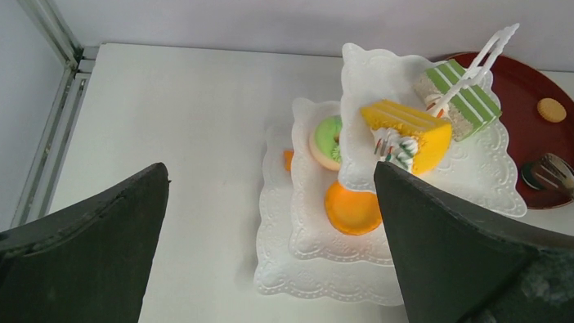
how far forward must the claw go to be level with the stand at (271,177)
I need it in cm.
19.9 centimeters
